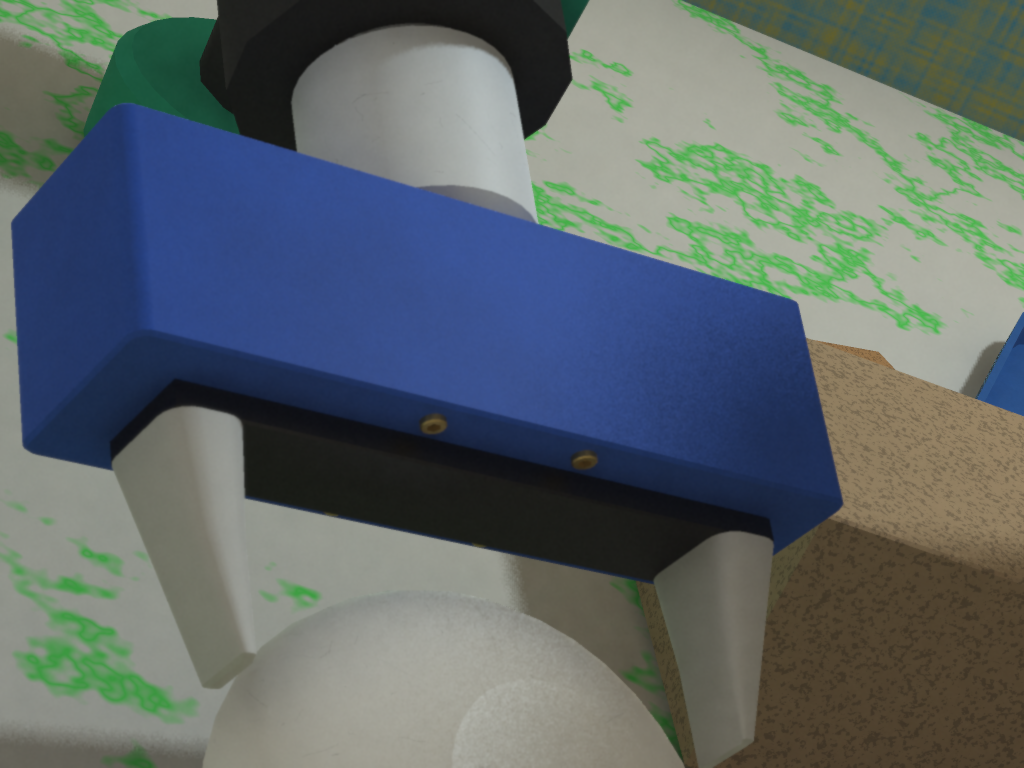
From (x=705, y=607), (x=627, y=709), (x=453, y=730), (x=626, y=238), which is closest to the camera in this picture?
(x=453, y=730)

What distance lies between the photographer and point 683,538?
1.703 feet

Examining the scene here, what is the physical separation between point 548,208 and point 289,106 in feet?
1.299

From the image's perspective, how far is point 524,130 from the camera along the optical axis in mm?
565

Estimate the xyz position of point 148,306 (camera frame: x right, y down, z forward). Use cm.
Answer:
(-6.0, -1.3, 44.5)

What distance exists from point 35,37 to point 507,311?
1.375ft

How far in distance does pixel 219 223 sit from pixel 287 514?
8.68 inches

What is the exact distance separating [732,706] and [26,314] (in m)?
0.149

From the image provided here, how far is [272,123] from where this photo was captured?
0.551 meters

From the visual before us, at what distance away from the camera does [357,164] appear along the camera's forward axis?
51.2cm

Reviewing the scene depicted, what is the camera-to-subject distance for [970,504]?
661 millimetres

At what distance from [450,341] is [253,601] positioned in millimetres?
168

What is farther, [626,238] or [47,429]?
[626,238]

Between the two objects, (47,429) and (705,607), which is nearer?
(47,429)

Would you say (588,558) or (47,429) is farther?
(588,558)

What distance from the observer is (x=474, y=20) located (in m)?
0.531

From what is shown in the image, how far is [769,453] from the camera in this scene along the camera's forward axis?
0.522 meters

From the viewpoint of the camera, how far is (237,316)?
0.455 m

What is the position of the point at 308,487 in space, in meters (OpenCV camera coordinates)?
(-0.036, 0.018, 0.481)

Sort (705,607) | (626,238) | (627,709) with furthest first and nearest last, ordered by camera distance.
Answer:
(626,238)
(705,607)
(627,709)

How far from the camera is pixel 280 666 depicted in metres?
0.458

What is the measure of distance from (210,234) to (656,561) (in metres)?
0.119

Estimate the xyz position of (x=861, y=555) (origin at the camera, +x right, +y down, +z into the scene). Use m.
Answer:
(0.081, 0.040, 0.625)
